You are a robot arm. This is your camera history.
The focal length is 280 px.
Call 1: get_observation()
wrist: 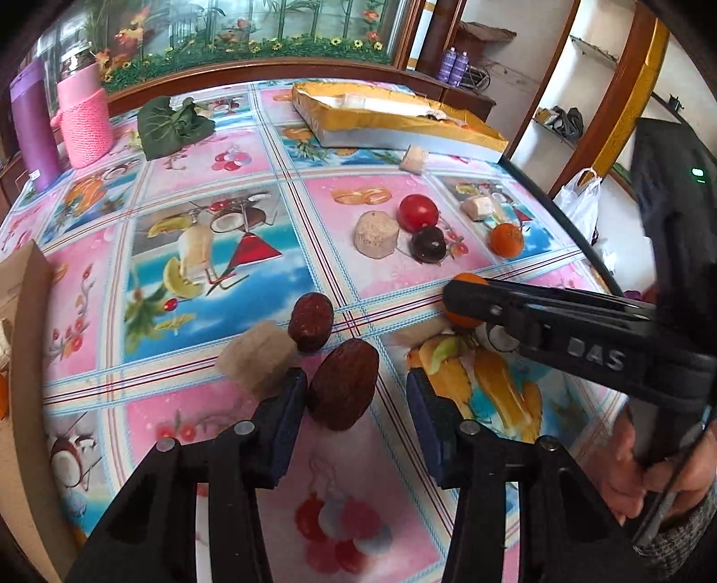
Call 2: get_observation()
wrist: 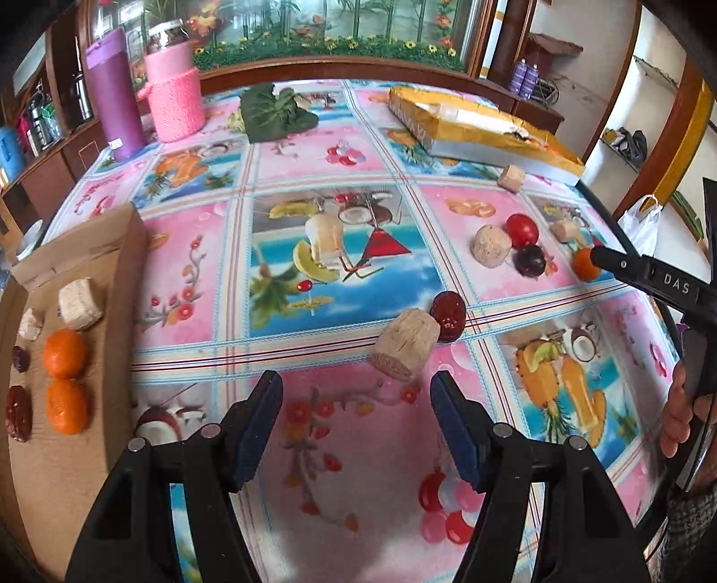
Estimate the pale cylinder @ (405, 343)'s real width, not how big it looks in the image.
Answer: ~1.0 inches
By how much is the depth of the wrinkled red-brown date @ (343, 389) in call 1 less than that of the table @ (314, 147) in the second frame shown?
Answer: 6.0 inches
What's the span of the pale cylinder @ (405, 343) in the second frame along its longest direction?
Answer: ~1.4 inches
